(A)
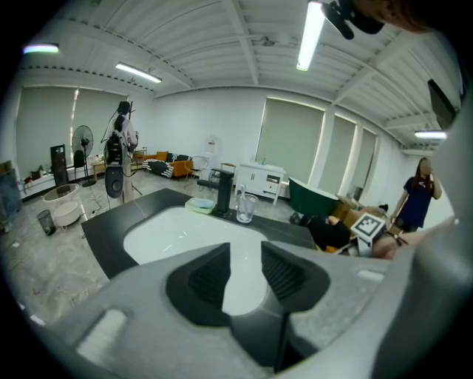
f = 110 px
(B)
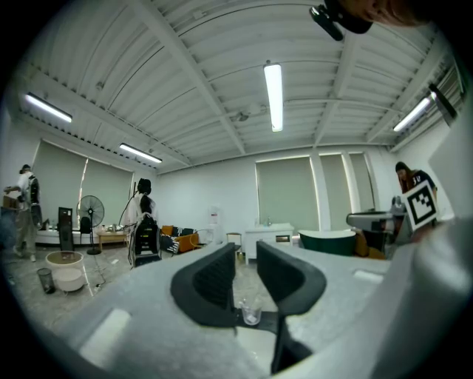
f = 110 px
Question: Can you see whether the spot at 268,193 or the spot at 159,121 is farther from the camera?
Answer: the spot at 268,193

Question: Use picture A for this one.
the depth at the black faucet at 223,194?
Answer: 1.4 ft

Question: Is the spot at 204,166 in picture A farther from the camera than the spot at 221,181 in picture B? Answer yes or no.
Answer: no

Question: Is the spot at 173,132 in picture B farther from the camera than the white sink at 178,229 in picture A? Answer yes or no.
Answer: yes

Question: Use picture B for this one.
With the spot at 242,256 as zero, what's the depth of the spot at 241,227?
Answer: 1.3 ft

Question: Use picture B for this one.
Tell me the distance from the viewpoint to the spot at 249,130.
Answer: 7.1 ft

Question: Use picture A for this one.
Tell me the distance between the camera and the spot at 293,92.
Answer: 6.6 ft

